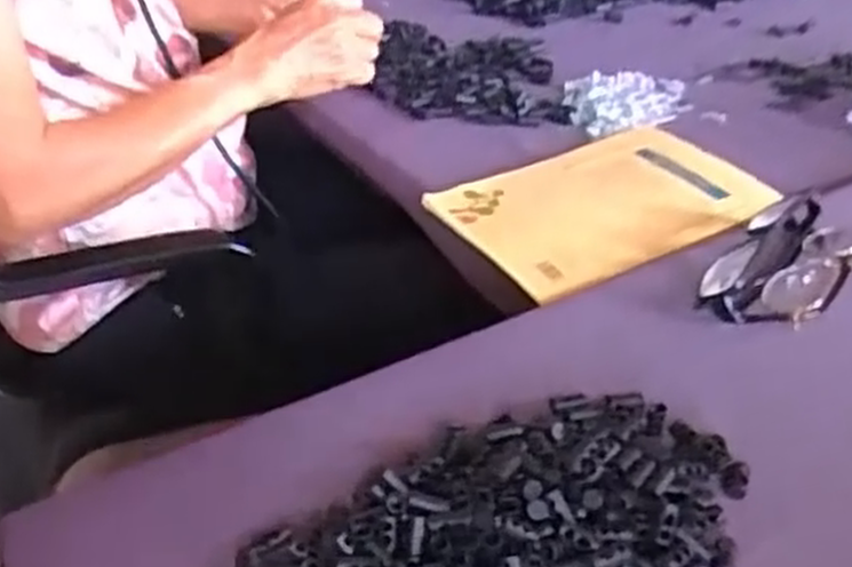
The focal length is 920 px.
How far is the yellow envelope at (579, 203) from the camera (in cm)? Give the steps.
Opposite edges: (421, 200), (780, 193)
Real span ≈ 25.0 cm
Apparent span = √((780 - 421)² + (200 - 193)²) = 359 px
Depth = focal length × real span / apparent span = 920 × 25.0 / 359 = 64.1 cm
